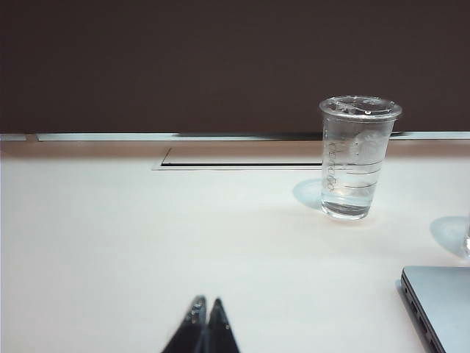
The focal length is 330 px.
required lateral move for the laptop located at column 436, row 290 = right
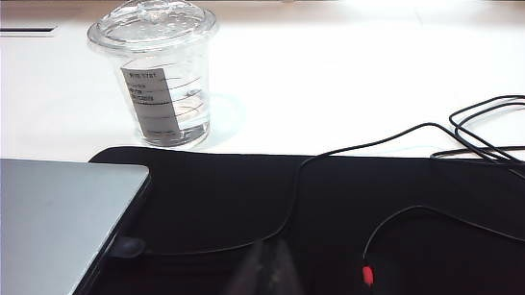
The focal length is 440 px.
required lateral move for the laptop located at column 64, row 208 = left
